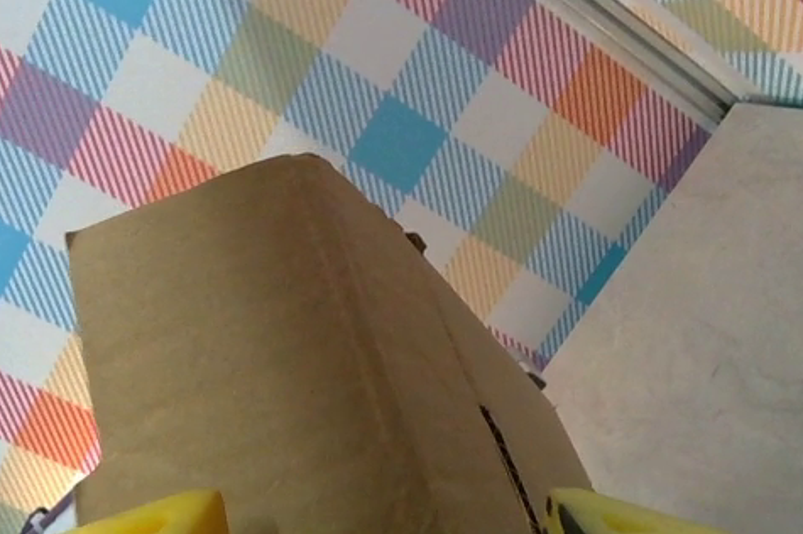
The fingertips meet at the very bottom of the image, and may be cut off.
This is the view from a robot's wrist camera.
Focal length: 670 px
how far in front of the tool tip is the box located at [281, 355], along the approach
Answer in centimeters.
3.1 centimeters

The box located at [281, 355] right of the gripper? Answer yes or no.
no

